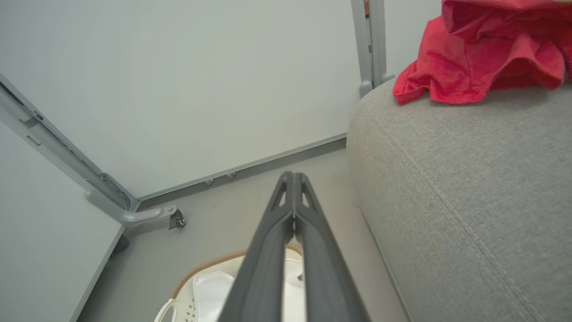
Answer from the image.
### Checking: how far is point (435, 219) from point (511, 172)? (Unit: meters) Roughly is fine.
0.08 meters

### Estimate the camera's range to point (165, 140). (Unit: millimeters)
728 millimeters

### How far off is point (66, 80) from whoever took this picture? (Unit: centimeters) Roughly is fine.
59 centimeters

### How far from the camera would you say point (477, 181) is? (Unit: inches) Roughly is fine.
8 inches

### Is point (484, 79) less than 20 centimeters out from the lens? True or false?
false

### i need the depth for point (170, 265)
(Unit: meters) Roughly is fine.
0.68 meters

